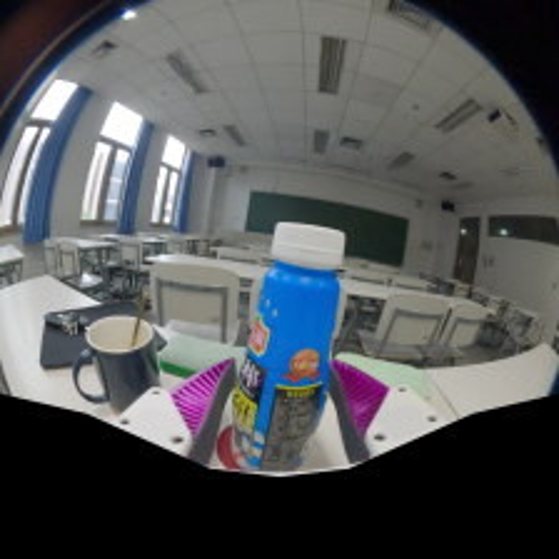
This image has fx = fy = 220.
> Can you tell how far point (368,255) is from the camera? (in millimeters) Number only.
5138
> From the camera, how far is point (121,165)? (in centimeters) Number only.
249.5
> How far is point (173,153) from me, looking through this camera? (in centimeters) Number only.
375.0
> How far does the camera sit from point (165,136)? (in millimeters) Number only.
3147
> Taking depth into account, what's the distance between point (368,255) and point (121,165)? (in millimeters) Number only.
5670
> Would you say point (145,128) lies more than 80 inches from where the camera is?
Yep
